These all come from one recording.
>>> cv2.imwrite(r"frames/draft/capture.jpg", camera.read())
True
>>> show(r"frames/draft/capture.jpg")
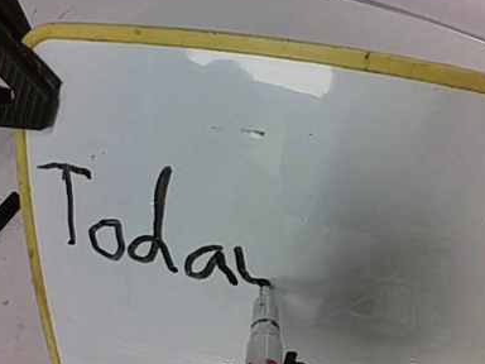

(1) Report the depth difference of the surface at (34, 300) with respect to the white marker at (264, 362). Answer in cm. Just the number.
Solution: 19.7
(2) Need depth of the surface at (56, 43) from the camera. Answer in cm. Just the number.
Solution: 13.8
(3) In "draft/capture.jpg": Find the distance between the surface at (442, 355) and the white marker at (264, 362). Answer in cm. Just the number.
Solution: 8.4
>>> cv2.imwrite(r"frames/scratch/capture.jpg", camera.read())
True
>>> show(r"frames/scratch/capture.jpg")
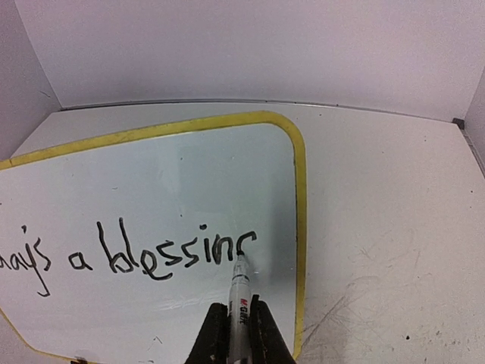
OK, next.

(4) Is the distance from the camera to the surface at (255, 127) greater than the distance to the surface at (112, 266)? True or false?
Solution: false
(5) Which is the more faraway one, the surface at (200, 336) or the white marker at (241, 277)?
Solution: white marker at (241, 277)
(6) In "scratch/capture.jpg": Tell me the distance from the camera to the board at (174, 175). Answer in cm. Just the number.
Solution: 13.1
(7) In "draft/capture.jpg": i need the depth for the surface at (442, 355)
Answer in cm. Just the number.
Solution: 13.9
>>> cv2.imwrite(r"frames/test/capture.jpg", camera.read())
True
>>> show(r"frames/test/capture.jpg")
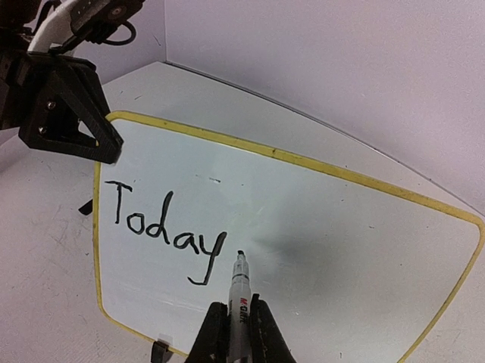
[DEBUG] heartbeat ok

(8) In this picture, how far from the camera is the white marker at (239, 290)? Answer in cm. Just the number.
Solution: 10.5
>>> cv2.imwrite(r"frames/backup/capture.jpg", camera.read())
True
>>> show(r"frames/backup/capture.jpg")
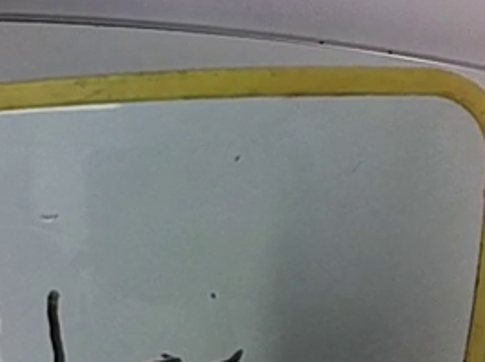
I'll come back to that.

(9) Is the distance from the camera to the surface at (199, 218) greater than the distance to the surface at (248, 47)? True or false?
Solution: false
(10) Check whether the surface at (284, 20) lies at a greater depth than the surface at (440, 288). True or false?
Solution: true
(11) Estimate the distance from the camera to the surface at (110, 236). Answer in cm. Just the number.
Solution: 13.2
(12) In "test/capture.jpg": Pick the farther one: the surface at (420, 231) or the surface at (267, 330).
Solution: surface at (420, 231)
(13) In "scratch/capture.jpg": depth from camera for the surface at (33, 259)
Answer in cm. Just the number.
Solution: 14.8
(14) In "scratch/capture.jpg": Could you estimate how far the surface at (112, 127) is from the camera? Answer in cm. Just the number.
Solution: 54.0
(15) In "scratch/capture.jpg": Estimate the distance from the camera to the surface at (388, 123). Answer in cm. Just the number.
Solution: 42.9
